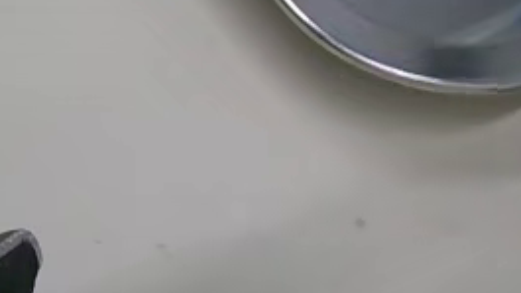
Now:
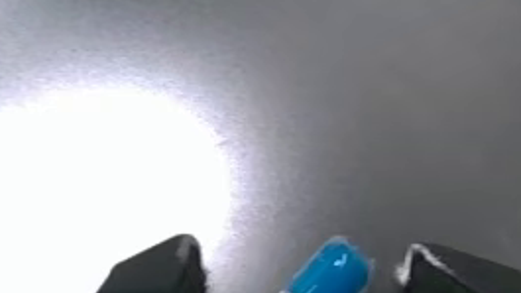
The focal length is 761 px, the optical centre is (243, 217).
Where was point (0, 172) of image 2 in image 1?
out of view
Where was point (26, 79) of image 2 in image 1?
out of view
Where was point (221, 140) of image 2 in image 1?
out of view
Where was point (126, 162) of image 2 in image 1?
out of view
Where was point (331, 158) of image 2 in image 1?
out of view
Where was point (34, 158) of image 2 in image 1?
out of view
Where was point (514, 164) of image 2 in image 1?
out of view
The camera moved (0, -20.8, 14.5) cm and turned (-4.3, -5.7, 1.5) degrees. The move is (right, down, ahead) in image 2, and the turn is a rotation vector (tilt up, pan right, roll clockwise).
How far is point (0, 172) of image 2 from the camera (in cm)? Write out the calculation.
Same point in image 1: out of view, so can't triangulate
Depth ≈ 11.0 cm
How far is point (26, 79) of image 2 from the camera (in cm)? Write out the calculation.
Same point in image 1: out of view, so can't triangulate
Depth ≈ 11.6 cm
